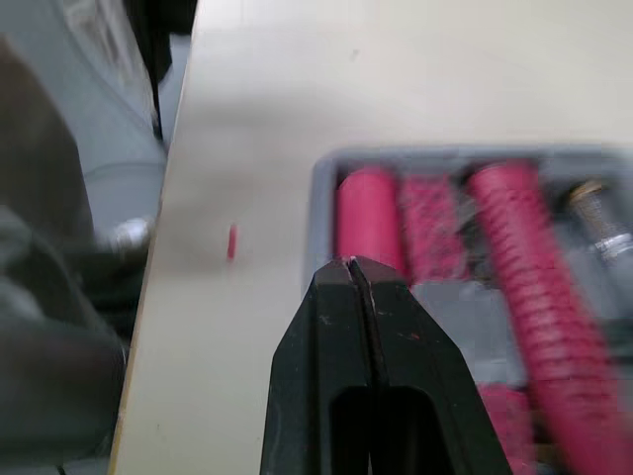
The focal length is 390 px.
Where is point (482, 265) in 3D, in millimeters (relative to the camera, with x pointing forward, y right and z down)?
(123, 52, 8)

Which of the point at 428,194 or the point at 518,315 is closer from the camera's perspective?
the point at 518,315

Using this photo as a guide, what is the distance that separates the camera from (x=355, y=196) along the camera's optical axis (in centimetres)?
14.0

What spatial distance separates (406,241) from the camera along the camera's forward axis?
13.1 centimetres

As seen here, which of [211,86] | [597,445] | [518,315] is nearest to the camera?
[597,445]

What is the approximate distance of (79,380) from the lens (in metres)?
0.138

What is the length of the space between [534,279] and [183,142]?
164mm

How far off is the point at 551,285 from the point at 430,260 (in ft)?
0.113

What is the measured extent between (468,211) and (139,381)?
0.406ft

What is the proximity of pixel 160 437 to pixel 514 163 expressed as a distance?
148mm

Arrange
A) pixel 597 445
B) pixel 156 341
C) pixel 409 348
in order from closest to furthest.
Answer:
pixel 409 348
pixel 597 445
pixel 156 341

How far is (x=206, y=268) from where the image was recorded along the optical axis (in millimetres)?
149

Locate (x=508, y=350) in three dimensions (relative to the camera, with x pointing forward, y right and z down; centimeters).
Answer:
(10.5, 5.2, 3.0)

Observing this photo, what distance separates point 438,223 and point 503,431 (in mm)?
64

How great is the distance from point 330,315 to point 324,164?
0.091 m

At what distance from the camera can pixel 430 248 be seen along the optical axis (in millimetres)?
125

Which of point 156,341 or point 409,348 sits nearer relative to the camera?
point 409,348

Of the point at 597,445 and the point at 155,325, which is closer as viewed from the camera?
the point at 597,445

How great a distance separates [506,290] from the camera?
0.379ft

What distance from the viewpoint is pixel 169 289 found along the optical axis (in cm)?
14.6

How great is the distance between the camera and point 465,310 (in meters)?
0.112

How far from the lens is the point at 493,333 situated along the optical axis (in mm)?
108

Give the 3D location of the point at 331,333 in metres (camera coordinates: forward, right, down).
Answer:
(0.064, 0.002, 0.015)
